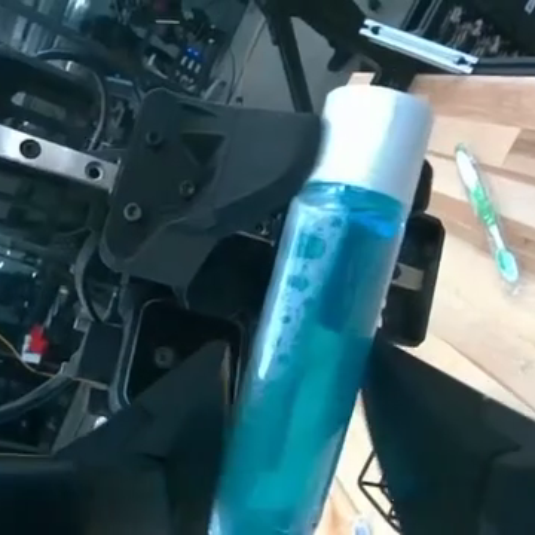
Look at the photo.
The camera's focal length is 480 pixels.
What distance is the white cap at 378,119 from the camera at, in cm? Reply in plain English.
From where the picture was taken, the white cap at 378,119 is about 9.3 cm away.
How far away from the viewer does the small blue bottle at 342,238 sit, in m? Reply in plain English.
The camera sees the small blue bottle at 342,238 at a depth of 0.090 m.
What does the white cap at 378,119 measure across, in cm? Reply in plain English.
A grasp on the white cap at 378,119 requires a jaw opening of about 2.0 cm.
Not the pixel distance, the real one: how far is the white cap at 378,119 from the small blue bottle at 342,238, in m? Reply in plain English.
distance from the white cap at 378,119 to the small blue bottle at 342,238 is roughly 0.025 m
